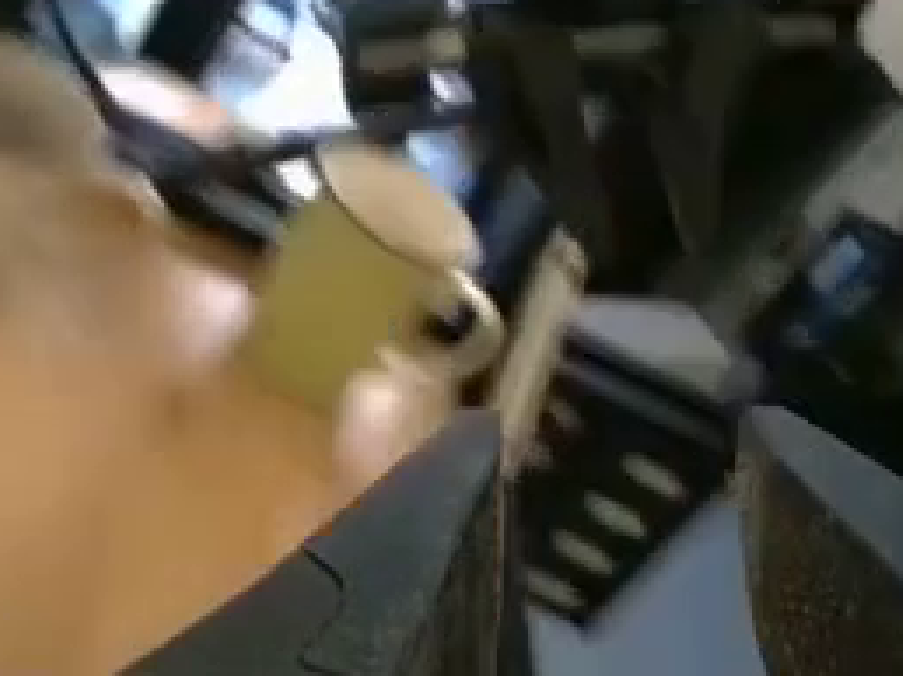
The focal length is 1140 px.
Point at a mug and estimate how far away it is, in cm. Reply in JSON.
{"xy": [372, 260], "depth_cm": 58.5}
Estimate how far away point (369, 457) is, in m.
0.640
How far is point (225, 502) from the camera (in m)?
0.545
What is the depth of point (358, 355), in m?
0.624
